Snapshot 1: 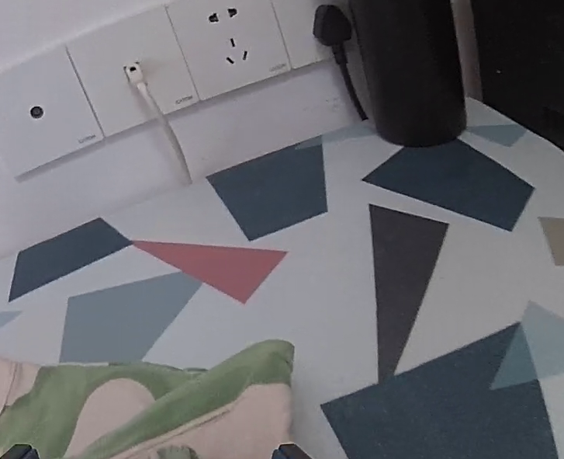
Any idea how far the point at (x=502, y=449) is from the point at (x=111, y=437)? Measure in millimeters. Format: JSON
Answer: {"estimate_mm": 190}
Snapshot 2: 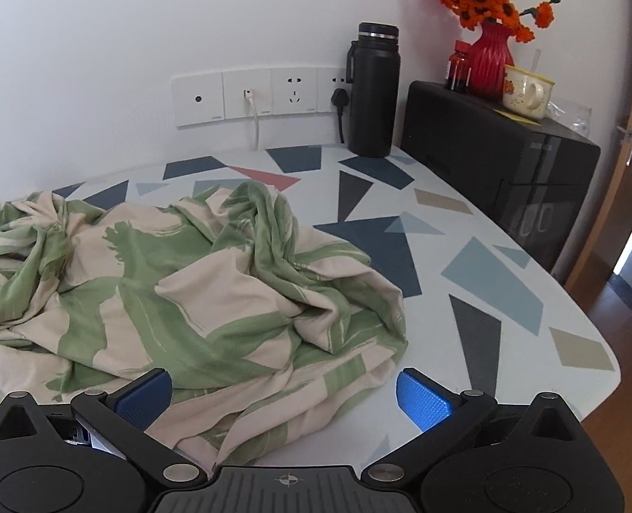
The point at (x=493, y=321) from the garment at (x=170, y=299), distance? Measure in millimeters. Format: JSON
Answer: {"estimate_mm": 293}
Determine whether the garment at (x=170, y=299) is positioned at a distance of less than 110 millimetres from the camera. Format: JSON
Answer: {"estimate": false}
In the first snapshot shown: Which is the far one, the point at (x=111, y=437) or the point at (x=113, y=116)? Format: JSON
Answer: {"estimate": "point at (x=113, y=116)"}
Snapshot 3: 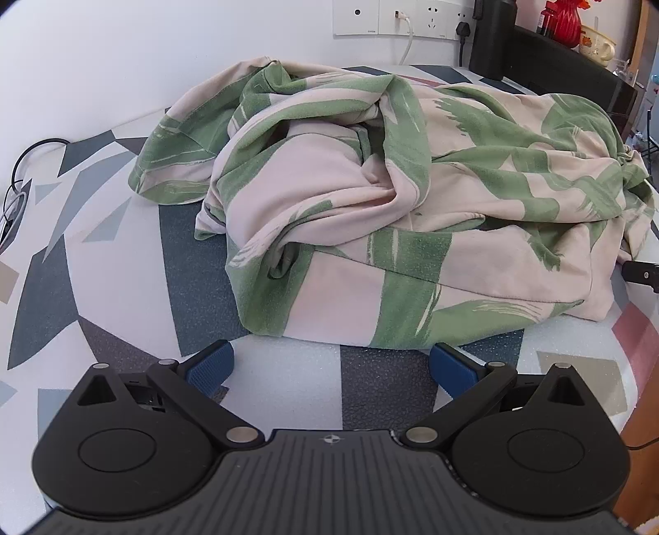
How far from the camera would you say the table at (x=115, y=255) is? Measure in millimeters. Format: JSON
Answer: {"estimate_mm": 194}
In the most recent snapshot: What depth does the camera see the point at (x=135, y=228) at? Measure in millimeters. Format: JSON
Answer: {"estimate_mm": 211}
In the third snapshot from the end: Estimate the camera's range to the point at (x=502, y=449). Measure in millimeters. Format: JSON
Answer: {"estimate_mm": 239}
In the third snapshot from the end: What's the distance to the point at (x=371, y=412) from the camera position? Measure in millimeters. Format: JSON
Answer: {"estimate_mm": 271}
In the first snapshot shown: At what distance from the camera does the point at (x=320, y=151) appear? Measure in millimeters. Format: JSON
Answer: {"estimate_mm": 498}
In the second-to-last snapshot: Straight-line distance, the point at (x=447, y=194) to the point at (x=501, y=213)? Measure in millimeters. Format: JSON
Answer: {"estimate_mm": 92}
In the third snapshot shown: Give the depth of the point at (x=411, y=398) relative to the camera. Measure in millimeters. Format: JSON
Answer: {"estimate_mm": 138}
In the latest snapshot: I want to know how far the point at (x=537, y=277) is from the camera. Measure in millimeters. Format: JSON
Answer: {"estimate_mm": 152}
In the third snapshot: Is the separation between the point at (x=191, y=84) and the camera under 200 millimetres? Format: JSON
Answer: {"estimate": false}
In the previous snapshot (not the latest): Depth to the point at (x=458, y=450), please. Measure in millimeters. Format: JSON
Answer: {"estimate_mm": 64}
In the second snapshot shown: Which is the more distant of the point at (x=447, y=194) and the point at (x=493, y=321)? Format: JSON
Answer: {"estimate": "point at (x=447, y=194)"}
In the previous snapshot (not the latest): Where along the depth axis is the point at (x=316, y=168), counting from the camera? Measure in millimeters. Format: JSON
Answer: {"estimate_mm": 559}
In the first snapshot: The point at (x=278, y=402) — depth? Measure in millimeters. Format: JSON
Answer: {"estimate_mm": 257}
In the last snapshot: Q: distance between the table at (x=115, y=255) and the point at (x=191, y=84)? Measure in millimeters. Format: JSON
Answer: {"estimate_mm": 332}
